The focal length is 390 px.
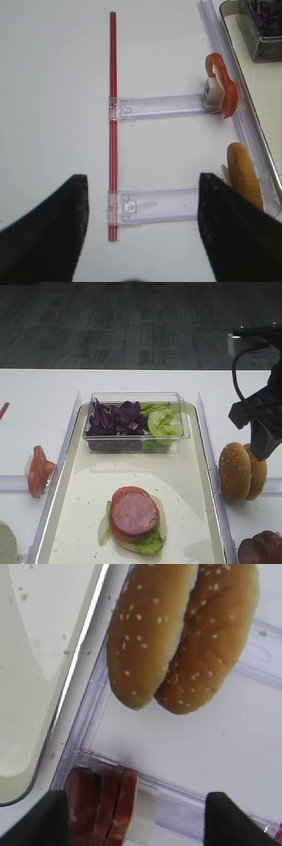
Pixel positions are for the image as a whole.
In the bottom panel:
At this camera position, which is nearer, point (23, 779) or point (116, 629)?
point (116, 629)

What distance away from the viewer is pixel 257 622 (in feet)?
0.826

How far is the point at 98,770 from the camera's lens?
0.261 m

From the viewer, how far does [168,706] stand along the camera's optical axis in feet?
0.673

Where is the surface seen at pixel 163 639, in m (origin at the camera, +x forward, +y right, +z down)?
(0.166, 0.009, -0.027)

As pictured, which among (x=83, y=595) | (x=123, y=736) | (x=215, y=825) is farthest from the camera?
(x=123, y=736)

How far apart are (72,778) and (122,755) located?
0.045 meters

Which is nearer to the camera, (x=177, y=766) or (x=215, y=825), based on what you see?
(x=215, y=825)

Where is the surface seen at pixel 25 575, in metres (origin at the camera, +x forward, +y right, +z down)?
(0.248, -0.072, -0.080)

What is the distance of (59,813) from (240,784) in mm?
206

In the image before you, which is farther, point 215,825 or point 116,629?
point 116,629

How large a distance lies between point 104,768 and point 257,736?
10.7 cm

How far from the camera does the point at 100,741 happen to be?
0.280 m

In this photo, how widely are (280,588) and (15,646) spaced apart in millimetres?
172

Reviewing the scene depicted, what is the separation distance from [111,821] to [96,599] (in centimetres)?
12.9

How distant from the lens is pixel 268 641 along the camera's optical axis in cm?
25.5

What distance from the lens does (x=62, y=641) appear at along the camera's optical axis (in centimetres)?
25.9

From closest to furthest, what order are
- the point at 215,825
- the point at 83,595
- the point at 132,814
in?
the point at 215,825, the point at 132,814, the point at 83,595

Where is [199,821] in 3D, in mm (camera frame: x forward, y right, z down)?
(295, 43, 87)

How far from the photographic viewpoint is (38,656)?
10.34 inches

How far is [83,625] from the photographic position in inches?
9.20

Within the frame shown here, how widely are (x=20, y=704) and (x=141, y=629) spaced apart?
5.39 inches

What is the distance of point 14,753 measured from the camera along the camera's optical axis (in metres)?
0.285
